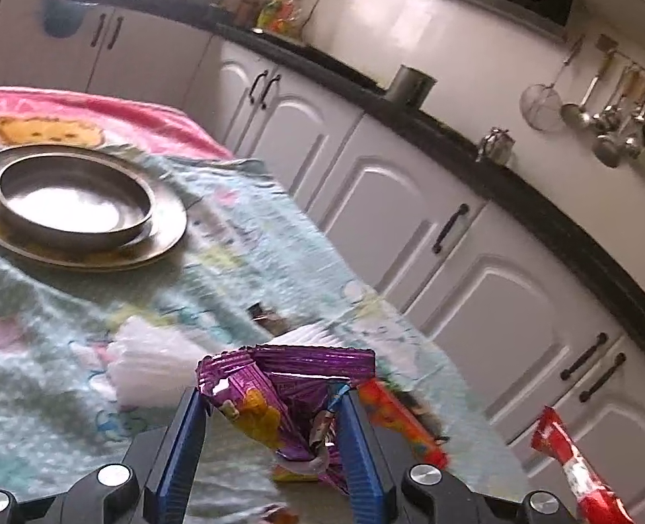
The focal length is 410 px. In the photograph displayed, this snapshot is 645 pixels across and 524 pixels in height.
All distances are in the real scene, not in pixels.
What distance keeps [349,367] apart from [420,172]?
0.85 meters

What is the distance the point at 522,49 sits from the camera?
119.9 centimetres

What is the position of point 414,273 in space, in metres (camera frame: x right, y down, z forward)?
(0.212, 0.025, 0.928)

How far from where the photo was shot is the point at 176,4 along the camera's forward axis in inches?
61.80

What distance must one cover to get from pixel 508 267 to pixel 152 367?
0.76 meters

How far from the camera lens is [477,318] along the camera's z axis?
828 mm

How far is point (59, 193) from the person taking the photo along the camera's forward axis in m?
0.29

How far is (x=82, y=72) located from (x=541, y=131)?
62.39 inches

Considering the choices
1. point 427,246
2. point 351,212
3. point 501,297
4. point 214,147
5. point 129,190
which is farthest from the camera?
point 351,212

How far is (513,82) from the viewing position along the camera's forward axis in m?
1.24

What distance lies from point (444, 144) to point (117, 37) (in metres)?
1.15

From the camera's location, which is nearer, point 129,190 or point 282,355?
point 282,355

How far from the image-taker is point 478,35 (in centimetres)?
130.7

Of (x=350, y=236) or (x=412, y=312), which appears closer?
(x=412, y=312)

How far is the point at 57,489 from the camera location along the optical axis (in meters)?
0.13

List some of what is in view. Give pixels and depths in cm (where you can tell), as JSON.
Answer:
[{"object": "crumpled purple snack wrapper", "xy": [285, 392], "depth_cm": 11.7}, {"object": "bowl", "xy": [74, 207], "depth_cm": 29.1}, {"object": "red bag", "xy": [579, 478]}]

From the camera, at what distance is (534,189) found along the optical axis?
4.049 feet

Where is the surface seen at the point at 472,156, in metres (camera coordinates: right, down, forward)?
(0.326, -0.229, 0.821)
